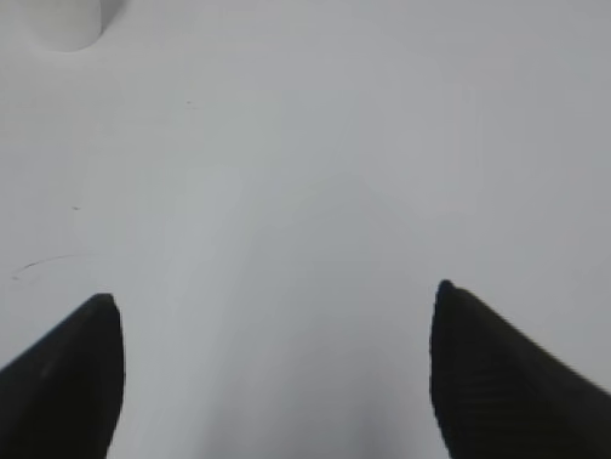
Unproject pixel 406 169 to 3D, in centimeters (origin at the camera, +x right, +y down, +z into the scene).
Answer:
(7.4, -4.4, 43.5)

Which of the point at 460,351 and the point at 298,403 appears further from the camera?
the point at 298,403

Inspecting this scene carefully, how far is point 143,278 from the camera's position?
35.9 centimetres

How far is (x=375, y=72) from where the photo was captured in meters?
0.494

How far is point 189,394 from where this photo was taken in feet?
1.063

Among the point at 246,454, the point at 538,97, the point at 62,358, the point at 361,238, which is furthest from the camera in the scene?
the point at 538,97

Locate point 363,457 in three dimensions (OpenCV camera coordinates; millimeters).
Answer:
(30, 118, 318)

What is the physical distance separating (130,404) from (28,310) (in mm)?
83

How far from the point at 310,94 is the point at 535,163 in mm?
178

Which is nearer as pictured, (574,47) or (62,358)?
(62,358)

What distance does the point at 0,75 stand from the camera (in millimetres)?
440

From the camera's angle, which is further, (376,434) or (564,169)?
(564,169)

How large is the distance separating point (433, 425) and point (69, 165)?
0.283 metres

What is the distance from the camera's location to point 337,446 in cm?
31.9

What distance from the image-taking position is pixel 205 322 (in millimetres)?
348

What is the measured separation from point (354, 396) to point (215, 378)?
7.8 cm

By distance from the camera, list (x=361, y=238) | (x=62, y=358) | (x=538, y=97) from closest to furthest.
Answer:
(x=62, y=358)
(x=361, y=238)
(x=538, y=97)

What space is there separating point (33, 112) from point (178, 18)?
0.153m

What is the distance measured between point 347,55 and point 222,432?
325 mm

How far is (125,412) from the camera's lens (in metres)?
0.314

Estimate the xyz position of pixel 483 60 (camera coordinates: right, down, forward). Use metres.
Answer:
(0.154, -0.147, 0.519)

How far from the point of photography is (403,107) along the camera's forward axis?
0.473 meters

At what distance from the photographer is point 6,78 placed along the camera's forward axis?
440 mm
